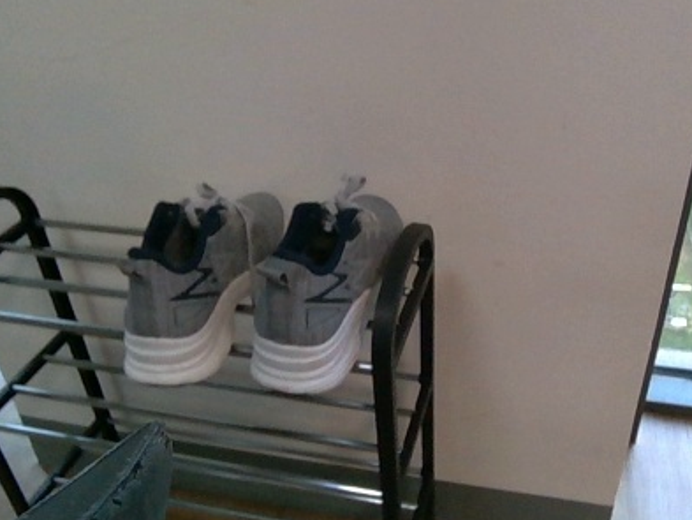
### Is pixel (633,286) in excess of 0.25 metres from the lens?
yes

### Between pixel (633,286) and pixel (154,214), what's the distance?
Approximately 0.420 metres.

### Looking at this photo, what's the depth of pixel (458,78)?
Around 0.567 metres.

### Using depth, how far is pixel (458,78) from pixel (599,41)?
About 0.112 metres.

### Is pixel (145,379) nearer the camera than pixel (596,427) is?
yes

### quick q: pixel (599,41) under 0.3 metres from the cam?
no

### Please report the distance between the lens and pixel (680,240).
0.641 metres, roughly.

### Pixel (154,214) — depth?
Depth: 0.563 metres.

